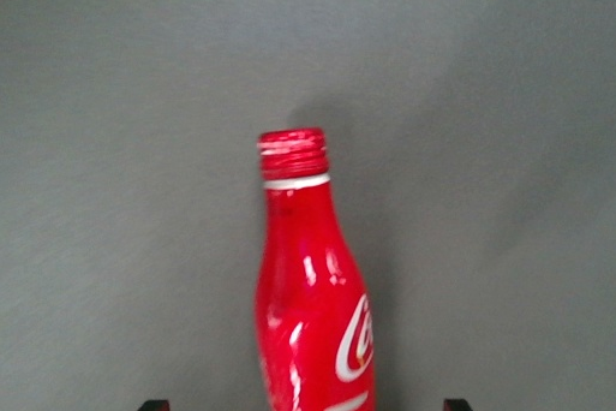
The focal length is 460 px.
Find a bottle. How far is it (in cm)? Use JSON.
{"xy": [314, 311], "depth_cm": 16.9}
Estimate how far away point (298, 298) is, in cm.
17.0
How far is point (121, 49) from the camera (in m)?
0.19
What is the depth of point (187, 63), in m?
0.20
